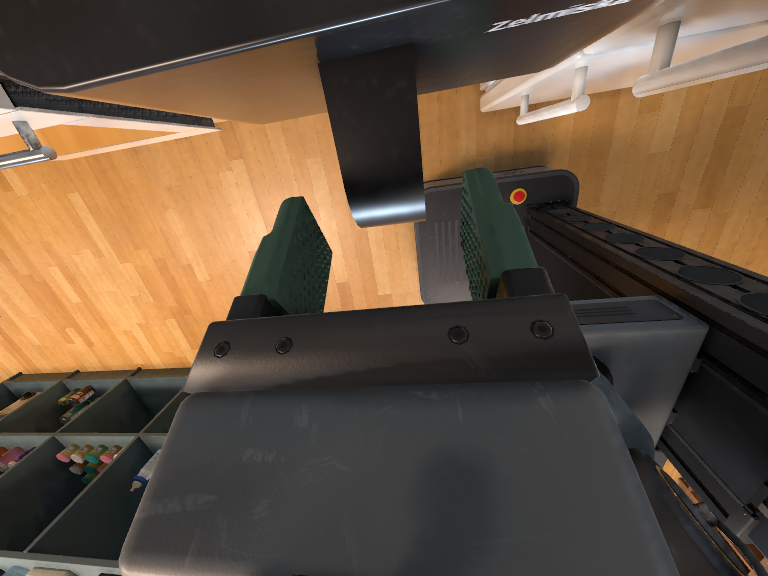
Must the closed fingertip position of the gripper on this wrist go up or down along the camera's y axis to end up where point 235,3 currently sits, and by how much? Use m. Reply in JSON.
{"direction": "up", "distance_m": 0.050}

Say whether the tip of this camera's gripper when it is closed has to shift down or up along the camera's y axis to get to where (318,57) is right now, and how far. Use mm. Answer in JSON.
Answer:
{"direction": "up", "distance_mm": 51}

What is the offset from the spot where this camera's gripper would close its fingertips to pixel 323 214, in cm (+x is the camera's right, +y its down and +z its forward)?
(-26.6, -28.9, 107.2)

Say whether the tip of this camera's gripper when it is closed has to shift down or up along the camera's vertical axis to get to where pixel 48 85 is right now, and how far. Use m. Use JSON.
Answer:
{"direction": "up", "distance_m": 0.037}

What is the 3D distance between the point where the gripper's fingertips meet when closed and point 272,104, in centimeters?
10.4

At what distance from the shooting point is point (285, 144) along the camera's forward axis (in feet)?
3.57

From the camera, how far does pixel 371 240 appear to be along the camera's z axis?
1230mm

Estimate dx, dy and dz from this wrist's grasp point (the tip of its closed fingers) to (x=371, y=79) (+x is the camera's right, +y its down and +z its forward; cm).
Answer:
(-0.6, -4.7, -2.3)

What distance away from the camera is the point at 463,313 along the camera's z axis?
0.07m

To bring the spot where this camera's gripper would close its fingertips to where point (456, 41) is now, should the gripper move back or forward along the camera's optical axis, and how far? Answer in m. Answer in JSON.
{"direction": "back", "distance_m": 0.022}

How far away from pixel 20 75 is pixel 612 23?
222 mm

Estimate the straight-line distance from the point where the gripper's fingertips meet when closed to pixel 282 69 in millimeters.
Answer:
69

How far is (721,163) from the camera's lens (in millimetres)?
968

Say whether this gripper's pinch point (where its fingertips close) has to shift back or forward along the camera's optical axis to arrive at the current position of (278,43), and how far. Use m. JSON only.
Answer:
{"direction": "back", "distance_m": 0.043}

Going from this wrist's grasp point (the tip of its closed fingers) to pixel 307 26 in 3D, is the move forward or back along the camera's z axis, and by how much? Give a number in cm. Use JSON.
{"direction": "back", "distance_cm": 4.7}

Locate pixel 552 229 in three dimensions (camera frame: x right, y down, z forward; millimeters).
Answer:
(446, -155, 726)

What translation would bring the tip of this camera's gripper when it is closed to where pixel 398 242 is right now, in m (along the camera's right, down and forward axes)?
(0.063, -0.170, 1.093)

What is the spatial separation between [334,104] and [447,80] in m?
0.10

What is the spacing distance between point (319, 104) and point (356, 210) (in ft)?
0.32

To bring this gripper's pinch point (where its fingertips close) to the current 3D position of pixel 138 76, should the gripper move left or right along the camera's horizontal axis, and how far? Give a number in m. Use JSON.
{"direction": "left", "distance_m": 0.084}
